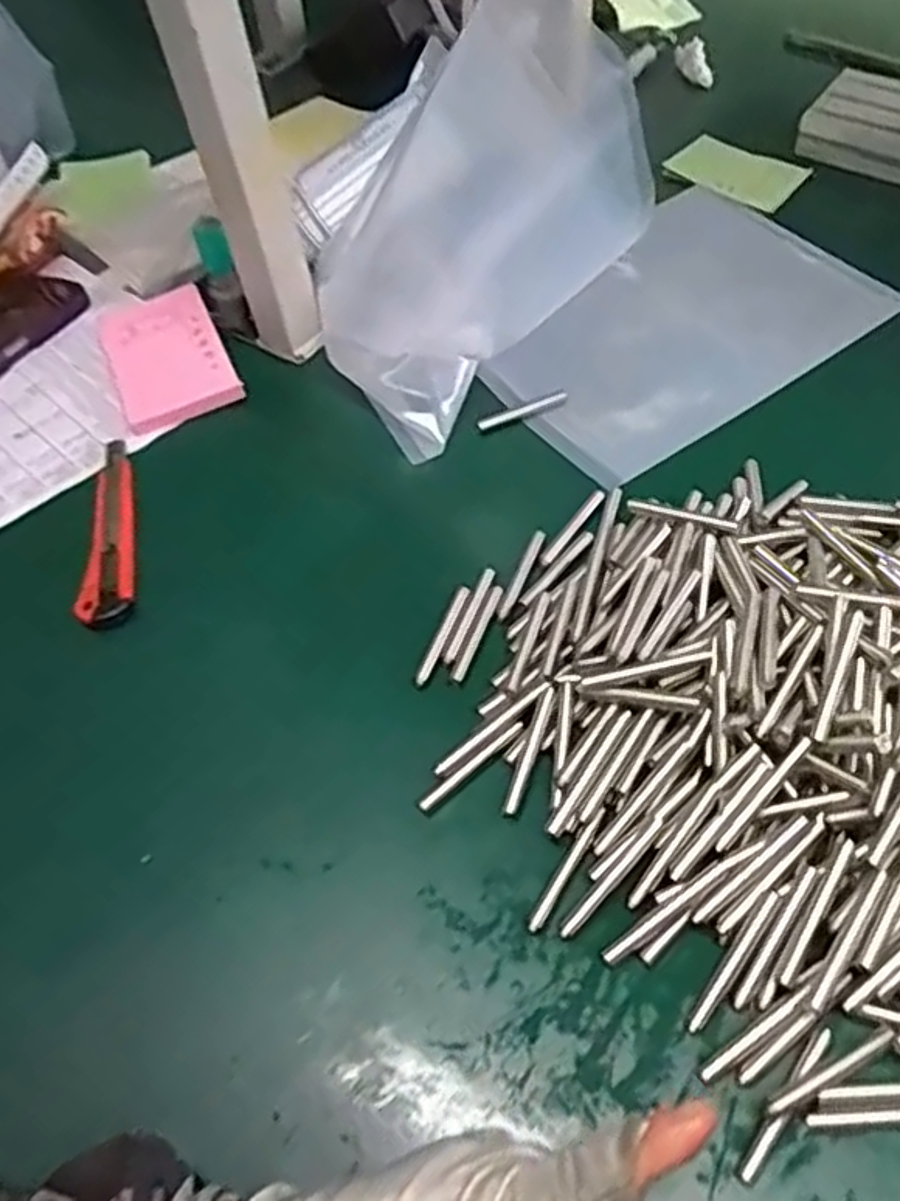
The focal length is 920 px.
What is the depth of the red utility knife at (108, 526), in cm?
49.0
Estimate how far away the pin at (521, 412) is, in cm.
54.5
